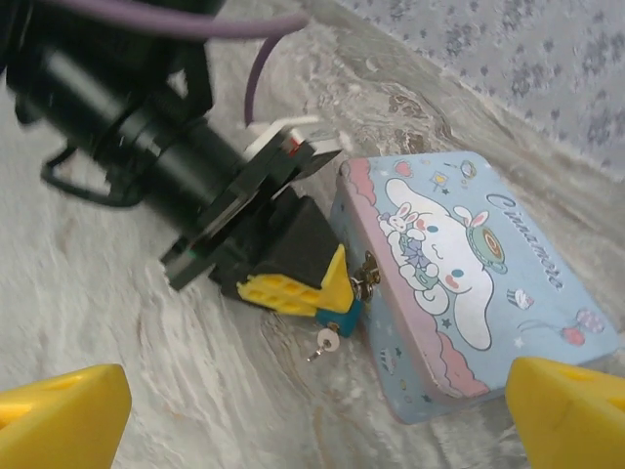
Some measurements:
forward reach from the jaw tips to the key at (323, 340) (centimetres): 12
